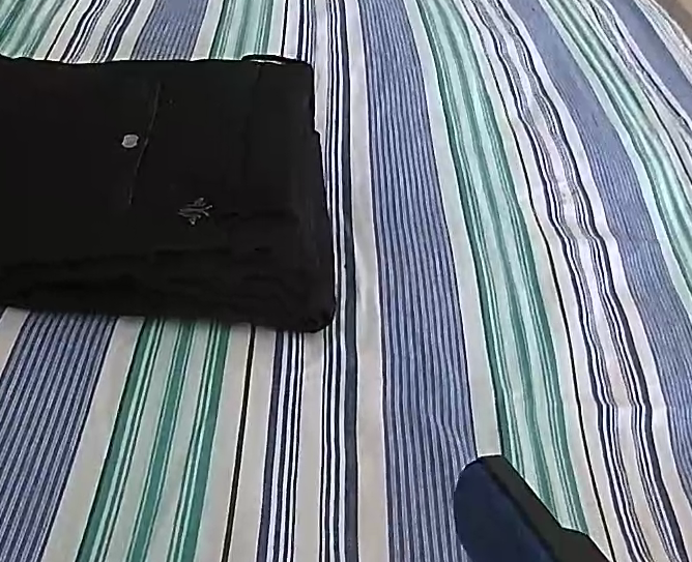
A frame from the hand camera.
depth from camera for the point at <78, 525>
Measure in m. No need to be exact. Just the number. 0.24
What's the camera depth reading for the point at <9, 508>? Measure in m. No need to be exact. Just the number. 0.24
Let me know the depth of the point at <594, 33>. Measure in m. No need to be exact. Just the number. 0.72
